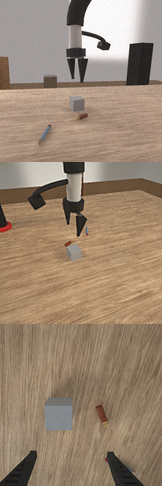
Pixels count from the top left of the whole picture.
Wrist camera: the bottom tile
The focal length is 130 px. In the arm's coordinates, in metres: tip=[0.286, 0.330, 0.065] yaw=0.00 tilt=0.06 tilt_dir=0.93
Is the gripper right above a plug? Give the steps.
Plug: pixel (101, 415)
Where the gripper would land: (70, 423)
Error right in the image: about 0.060 m
Error up in the image: about 0.000 m
Image right, in the arm's axes = (cos(yaw), sin(yaw)) = (cos(0.00), sin(0.00)) = (1.000, 0.000)
Image up, in the arm's axes = (-sin(yaw), cos(yaw)) = (0.000, 1.000)
Move = error right * image right + error up * image up = 0.060 * (1.000, 0.000) + 0.000 * (0.000, 1.000) = (0.060, 0.000) m
Target = tip + move = (0.286, 0.330) + (0.060, 0.000) = (0.346, 0.330) m
Length of the move = sqrt(0.060^2 + 0.000^2) = 0.060 m
Lined up (within 0.02 m)? 0.060 >= 0.02, so no
